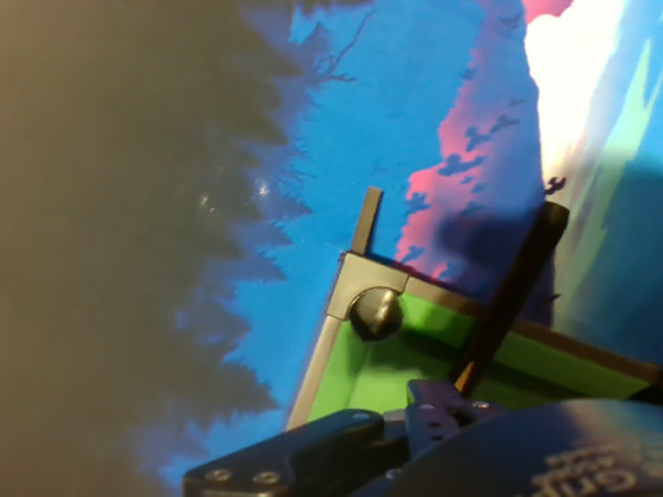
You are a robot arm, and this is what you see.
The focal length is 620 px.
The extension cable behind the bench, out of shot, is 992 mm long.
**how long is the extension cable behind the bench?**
It's 992 mm long.

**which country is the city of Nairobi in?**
Nairobi is in Kenya.

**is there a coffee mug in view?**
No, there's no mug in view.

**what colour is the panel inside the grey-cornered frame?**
bright green

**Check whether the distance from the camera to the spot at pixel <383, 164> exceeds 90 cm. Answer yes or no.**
No.

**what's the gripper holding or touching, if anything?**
can't tell for sure, but a dark stick is right by its fingers

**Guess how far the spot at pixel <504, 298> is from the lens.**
34.5 cm.

